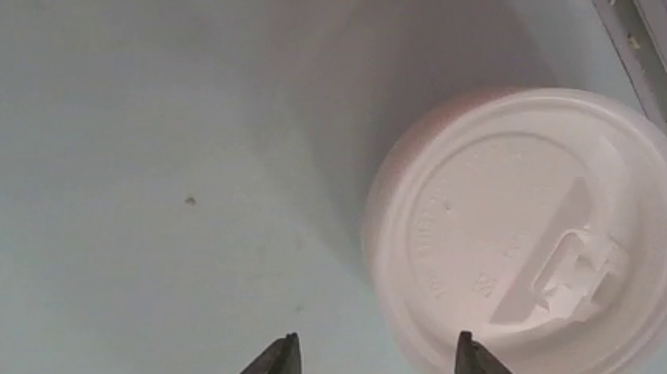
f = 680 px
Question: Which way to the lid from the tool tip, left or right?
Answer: right

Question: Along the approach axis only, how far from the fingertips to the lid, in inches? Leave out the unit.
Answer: 2.1

